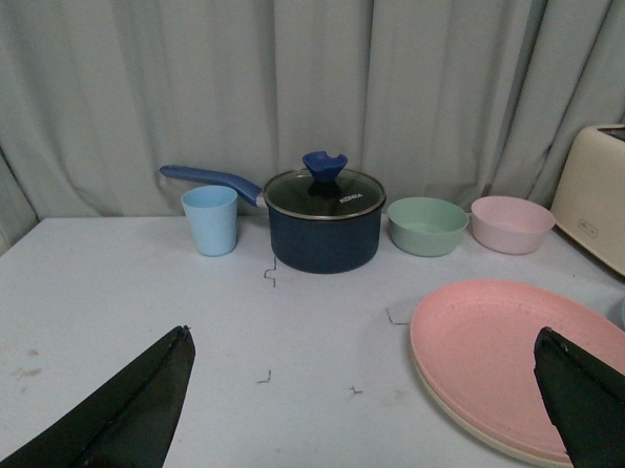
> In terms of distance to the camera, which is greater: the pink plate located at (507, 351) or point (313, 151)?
point (313, 151)
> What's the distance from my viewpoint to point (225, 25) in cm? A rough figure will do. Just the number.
54
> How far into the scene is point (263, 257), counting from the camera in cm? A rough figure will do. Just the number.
61
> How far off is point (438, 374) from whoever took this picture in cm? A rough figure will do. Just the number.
40
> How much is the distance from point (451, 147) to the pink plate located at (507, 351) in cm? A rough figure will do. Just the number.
34
